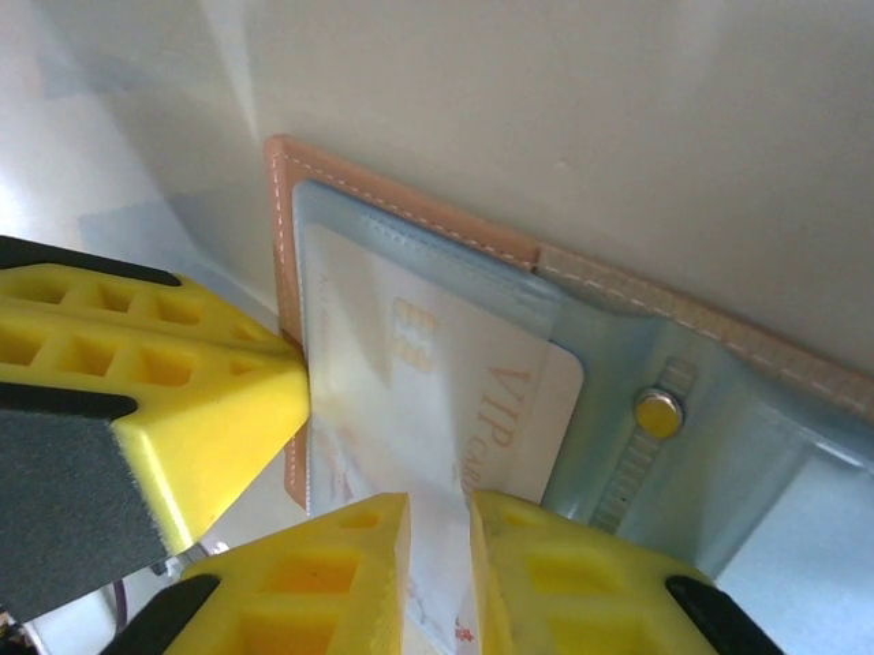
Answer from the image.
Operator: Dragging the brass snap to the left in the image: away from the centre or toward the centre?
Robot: Toward the centre
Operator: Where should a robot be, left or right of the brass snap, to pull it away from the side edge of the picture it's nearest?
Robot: Left
